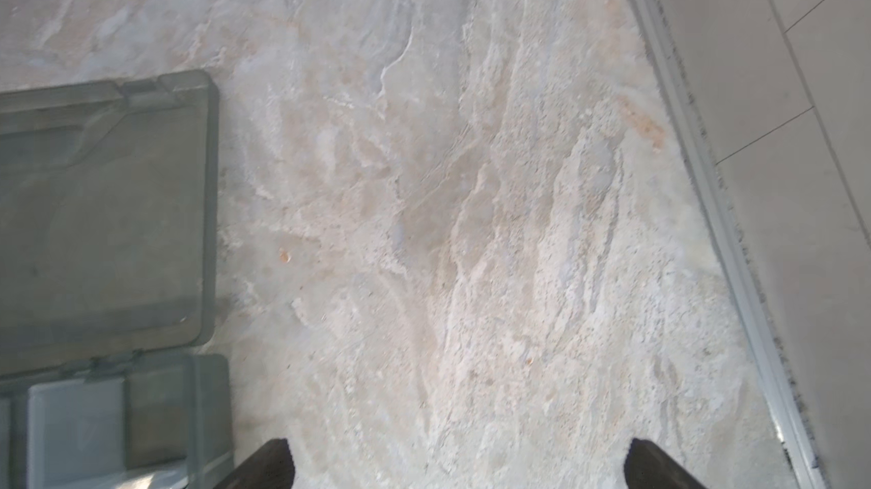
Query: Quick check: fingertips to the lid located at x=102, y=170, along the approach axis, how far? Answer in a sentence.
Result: The remaining forward travel before the fingers are even with the lid located at x=102, y=170 is 21.1 centimetres.
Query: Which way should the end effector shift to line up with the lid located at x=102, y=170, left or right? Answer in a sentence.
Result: With the gripper as reference, the lid located at x=102, y=170 sits to the left.
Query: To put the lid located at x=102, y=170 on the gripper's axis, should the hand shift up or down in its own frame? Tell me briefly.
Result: It's up in the gripper's frame.
